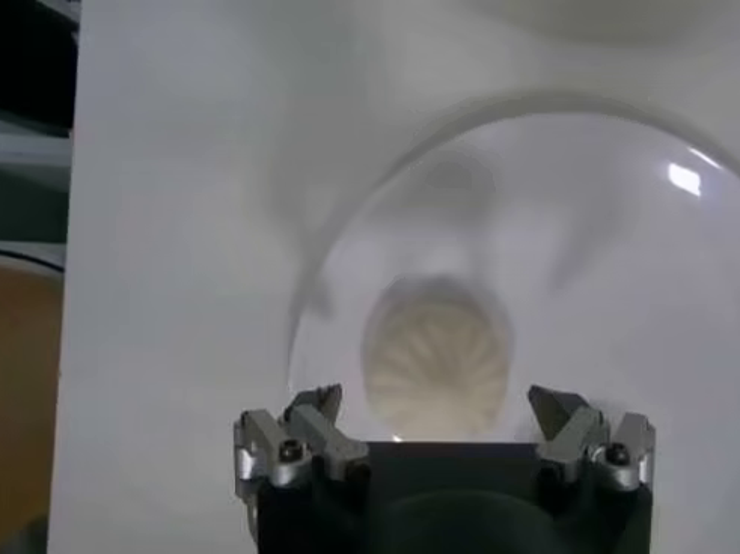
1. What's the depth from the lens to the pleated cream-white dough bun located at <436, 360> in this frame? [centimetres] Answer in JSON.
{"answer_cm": 28}
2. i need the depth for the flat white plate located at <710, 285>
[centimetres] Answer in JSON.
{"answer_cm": 28}
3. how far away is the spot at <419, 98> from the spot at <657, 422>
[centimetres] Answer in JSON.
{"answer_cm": 24}
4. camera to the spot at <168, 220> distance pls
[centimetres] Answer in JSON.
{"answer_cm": 30}
